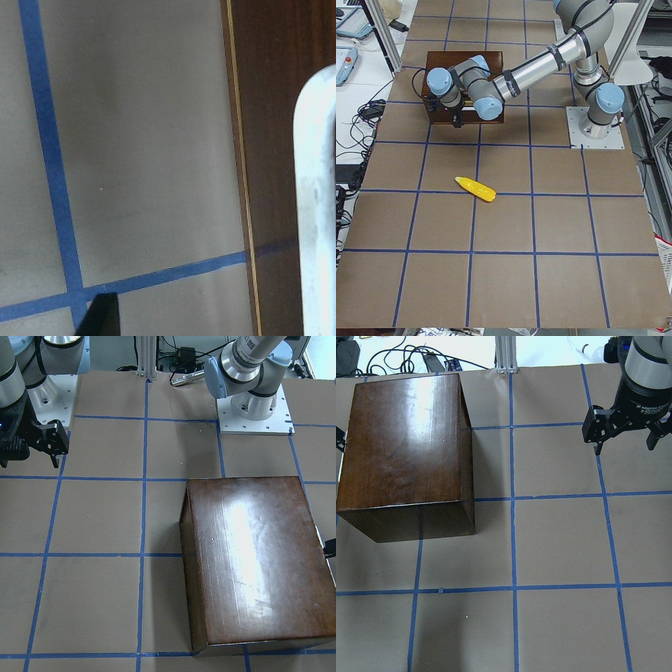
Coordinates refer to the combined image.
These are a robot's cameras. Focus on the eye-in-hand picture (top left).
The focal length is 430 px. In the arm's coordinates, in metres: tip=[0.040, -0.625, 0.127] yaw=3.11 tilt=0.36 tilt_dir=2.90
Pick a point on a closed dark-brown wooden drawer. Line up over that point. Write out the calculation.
Closed dark-brown wooden drawer: at (284, 36)
Going straight down, the gripper lands at: (163, 199)
Offset right in the picture: about 0.044 m
Offset up in the picture: about 0.100 m
Picture right, in the arm's axes = (cos(yaw), sin(yaw)) = (cos(3.11), sin(3.11)) = (-1.000, 0.032)
Picture up, in the arm's axes = (-sin(yaw), cos(yaw)) = (-0.032, -1.000)
Move = offset right * picture right + offset up * picture up = 0.044 * (-1.000, 0.032) + 0.100 * (-0.032, -1.000) = (-0.047, -0.099) m
New position = tip + move = (0.040, -0.625) + (-0.047, -0.099) = (-0.007, -0.724) m
Length of the move = sqrt((-0.047)^2 + (-0.099)^2) = 0.110 m
Lined up before moving (within 0.02 m)? 0.110 >= 0.02, so no
